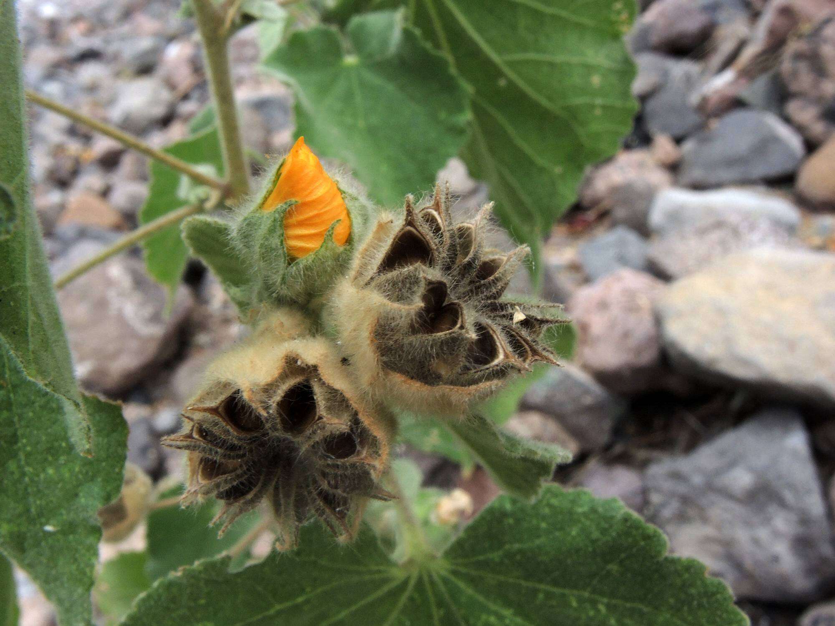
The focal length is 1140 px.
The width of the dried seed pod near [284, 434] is 0.016 m.
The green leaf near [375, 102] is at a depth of 0.129 m.
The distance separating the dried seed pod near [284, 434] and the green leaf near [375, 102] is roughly 0.055 m.
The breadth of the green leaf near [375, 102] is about 0.022 m.
